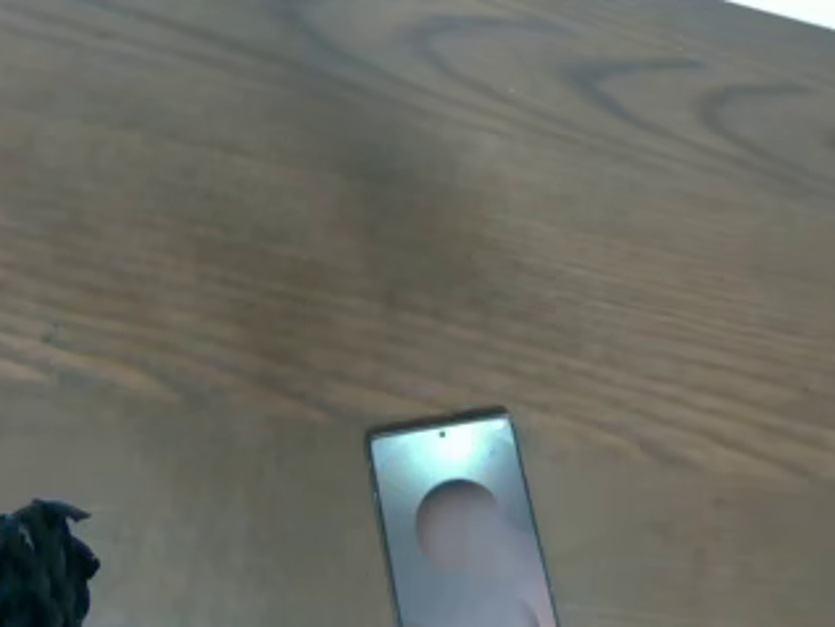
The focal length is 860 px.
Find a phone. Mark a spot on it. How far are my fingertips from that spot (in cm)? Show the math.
Where the fingertips would meet: pixel (469, 574), depth ≈ 9.5 cm
Phone: pixel (457, 522), depth ≈ 42.7 cm
Forward = object depth - fingertip depth = 42.7 - 9.5 = 33.2 cm
Right of the fingertips ≈ -1.0 cm
Down from the fingertips ≈ 9.2 cm
Total distance = √(forward² + right² + down²) = √(33.2² + (-1.0)² + 9.2²) = 34.5 cm
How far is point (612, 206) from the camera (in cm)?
53.0
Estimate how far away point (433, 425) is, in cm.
44.4
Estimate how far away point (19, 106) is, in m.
0.455
